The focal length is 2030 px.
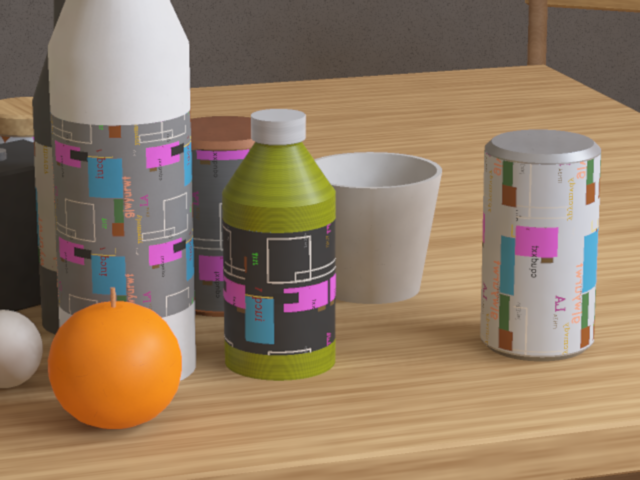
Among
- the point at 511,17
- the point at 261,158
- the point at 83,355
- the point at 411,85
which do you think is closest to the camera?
the point at 83,355

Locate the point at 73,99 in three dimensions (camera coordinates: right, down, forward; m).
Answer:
(-0.131, -0.074, 1.075)

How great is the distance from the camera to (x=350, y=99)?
180.2 centimetres

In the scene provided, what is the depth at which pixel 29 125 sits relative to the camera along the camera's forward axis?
1322 mm

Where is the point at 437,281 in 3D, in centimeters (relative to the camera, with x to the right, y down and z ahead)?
(7.5, 2.7, 130.0)

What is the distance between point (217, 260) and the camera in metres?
1.220

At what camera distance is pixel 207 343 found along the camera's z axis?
118.9 centimetres

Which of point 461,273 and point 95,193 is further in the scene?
point 461,273

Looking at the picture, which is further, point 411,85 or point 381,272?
point 411,85

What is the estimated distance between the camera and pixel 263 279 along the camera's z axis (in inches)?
43.84

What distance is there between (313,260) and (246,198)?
0.051 m

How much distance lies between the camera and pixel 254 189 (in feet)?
3.630

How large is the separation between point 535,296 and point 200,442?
220mm

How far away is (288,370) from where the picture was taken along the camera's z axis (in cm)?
112.8

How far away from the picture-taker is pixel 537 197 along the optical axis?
112.6 centimetres

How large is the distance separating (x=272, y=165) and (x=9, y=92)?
3.186 meters

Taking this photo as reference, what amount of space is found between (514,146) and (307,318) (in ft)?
0.498
